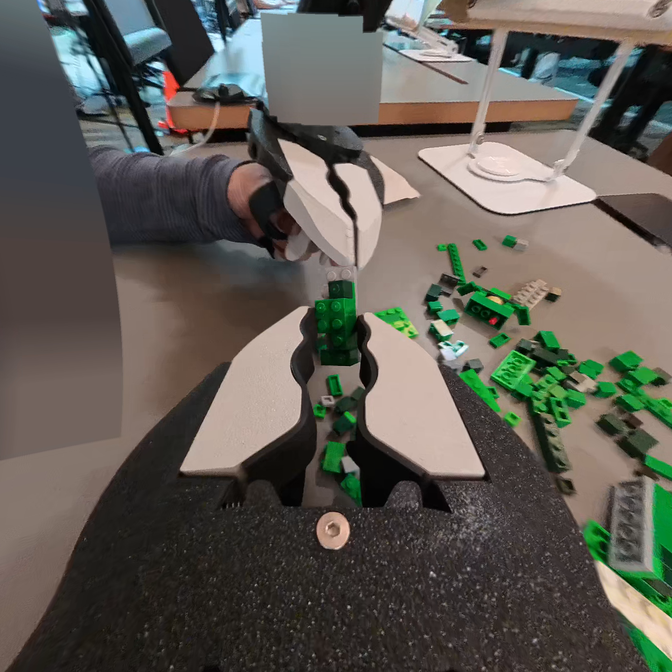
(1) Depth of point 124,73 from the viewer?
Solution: 41.9 centimetres
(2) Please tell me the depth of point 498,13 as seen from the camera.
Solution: 31.9 centimetres
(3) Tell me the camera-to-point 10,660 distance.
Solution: 11.5 centimetres
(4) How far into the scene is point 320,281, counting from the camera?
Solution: 26.7 centimetres
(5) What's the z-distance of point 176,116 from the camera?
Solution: 47.0 centimetres
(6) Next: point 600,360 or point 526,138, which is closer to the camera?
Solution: point 600,360
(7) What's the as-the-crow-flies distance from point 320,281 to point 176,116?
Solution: 45.1 centimetres
